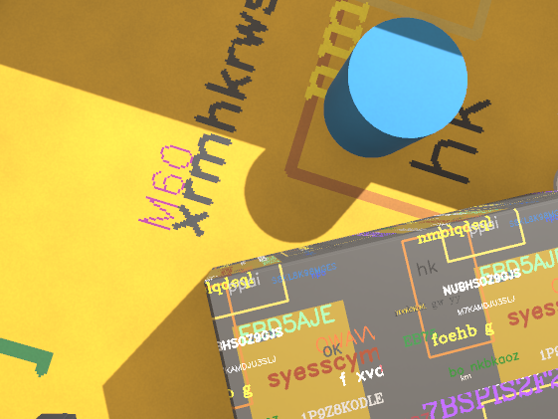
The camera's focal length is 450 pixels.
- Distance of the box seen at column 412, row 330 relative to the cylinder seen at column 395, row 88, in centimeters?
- About 6.3 centimeters.
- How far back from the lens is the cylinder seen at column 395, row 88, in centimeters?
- I'd say 12.0 centimeters.
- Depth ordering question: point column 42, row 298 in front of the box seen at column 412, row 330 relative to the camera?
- No.
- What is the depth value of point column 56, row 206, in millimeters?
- Looks like 142 millimeters.
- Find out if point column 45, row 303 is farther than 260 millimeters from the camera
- No.
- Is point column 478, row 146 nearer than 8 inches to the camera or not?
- Yes.
